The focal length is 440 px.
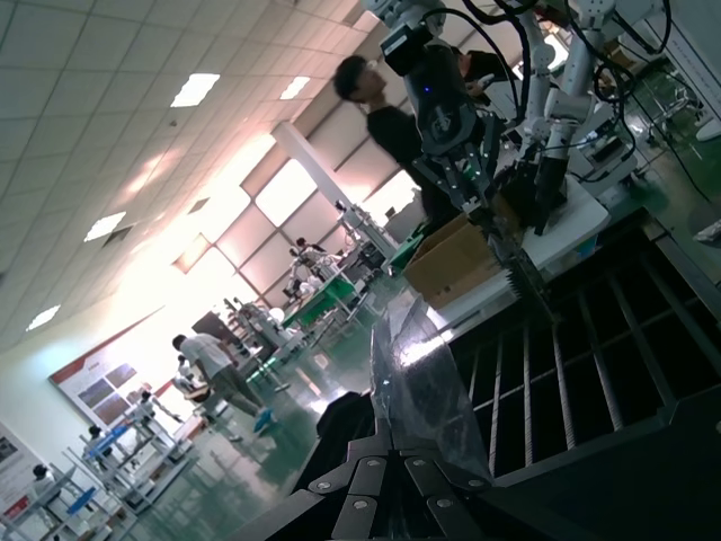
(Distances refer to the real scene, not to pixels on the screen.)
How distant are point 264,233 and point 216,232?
850 millimetres

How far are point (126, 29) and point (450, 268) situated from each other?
13.087ft

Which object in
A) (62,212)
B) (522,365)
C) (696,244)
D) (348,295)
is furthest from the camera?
(348,295)

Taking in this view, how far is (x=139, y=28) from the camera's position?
12.757 feet

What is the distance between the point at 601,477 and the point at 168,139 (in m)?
6.240

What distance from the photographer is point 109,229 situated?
636.4cm

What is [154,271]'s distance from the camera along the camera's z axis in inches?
313.52

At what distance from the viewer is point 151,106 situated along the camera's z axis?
192.23 inches

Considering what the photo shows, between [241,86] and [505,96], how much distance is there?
433.4 cm

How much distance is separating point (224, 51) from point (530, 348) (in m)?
5.532

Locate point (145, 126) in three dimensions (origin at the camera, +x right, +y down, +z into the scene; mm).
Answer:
(-2476, -1649, 5111)

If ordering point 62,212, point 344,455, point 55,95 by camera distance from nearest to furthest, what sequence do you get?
point 344,455 < point 55,95 < point 62,212

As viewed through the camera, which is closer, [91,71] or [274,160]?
[91,71]

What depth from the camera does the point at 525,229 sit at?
1.360 m

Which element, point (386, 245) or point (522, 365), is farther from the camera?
point (386, 245)

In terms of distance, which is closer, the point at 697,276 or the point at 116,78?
the point at 697,276

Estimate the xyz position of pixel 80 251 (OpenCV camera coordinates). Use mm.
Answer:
(-3977, -237, 6271)

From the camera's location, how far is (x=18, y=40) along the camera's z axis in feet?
10.362

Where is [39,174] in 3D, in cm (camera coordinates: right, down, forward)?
(-322.2, -95.4, 442.3)

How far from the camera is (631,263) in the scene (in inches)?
20.04

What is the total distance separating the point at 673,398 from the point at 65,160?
5.475m

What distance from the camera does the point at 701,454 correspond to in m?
0.263

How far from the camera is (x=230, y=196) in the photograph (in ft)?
26.219
